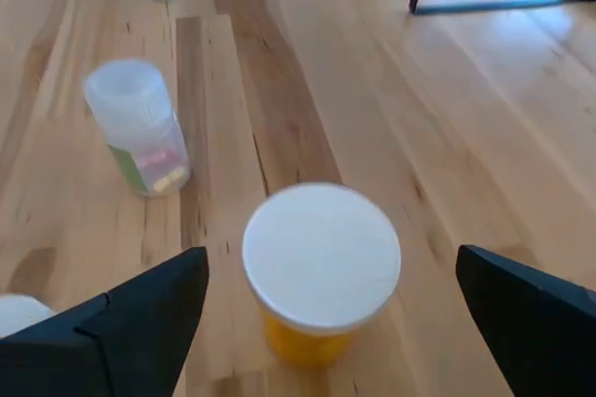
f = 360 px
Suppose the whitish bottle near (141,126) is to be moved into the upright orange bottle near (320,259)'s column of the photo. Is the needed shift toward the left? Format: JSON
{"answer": "no"}
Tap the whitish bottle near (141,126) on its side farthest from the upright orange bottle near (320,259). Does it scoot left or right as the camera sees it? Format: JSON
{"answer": "right"}
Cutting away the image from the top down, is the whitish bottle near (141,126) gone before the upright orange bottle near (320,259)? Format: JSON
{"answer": "yes"}
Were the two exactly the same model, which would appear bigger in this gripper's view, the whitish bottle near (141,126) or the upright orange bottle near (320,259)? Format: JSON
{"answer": "the upright orange bottle"}
